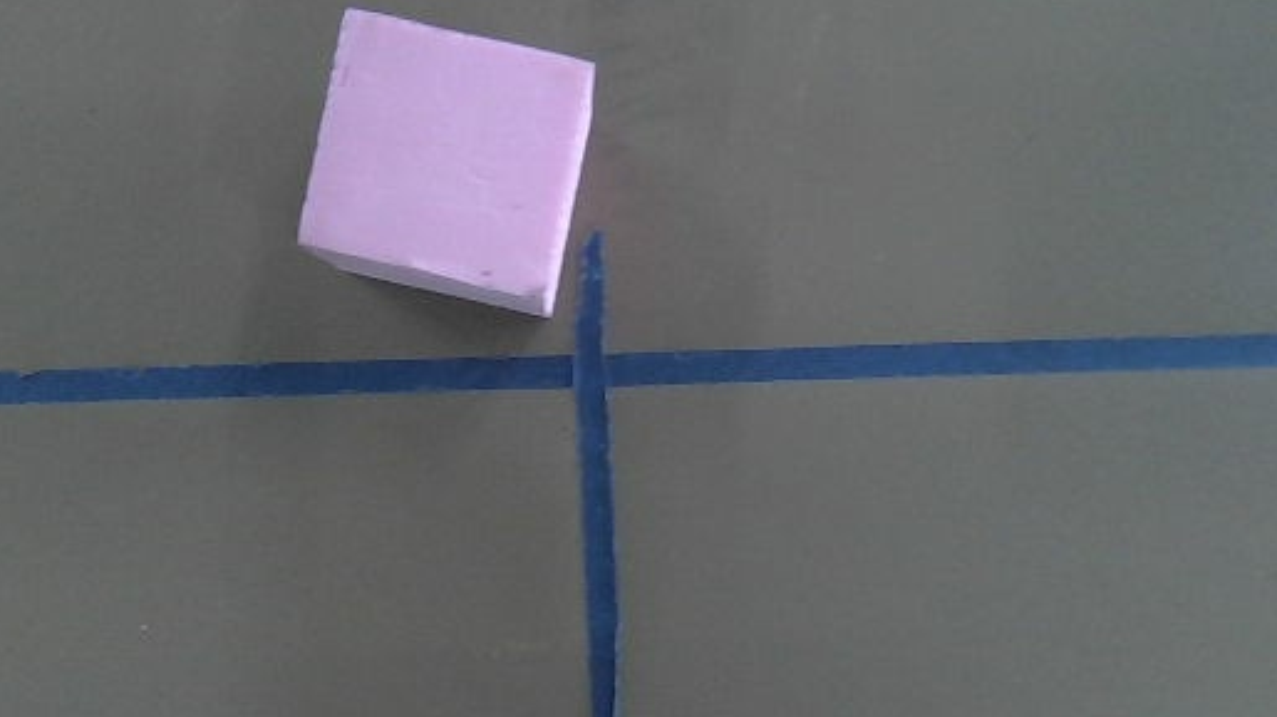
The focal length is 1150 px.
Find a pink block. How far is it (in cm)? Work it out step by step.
Location: (445, 172)
Edges: (320, 135), (573, 189)
Span in pixels = √((573 − 320)² + (189 − 135)²) = 259 px
True span ≈ 6.3 cm
Depth = focal length × true span / span in pixels = 1150 × 6.3 / 259 = 28.0 cm
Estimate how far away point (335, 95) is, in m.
0.28
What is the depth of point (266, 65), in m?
0.34
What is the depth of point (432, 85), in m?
0.28
